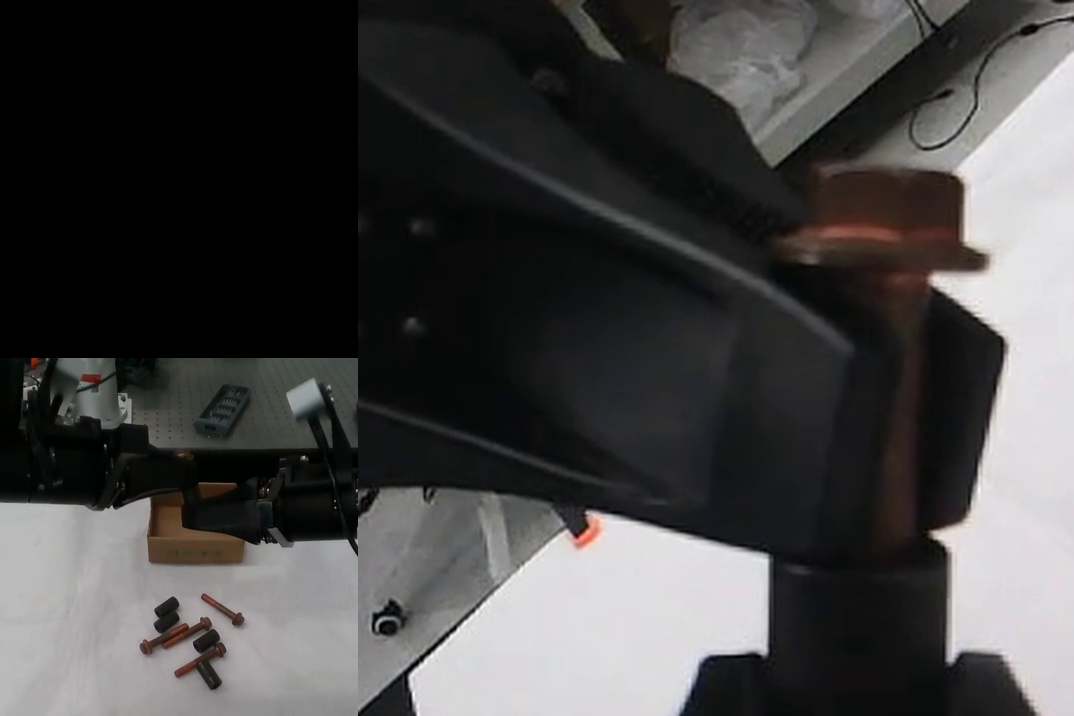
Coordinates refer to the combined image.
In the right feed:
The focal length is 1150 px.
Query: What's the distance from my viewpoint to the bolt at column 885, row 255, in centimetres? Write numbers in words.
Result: Ten centimetres
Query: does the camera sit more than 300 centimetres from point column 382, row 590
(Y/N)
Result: N
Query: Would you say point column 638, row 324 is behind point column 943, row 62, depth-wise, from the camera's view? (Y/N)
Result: N
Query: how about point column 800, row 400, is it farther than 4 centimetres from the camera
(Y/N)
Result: Y
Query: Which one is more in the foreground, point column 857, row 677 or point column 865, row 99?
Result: Point column 857, row 677
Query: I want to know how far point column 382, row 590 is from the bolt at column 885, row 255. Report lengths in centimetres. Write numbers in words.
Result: Two hundred thirty-three centimetres
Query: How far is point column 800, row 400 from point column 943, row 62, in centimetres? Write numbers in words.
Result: Two hundred forty-one centimetres
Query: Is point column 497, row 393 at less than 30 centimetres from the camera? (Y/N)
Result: Y
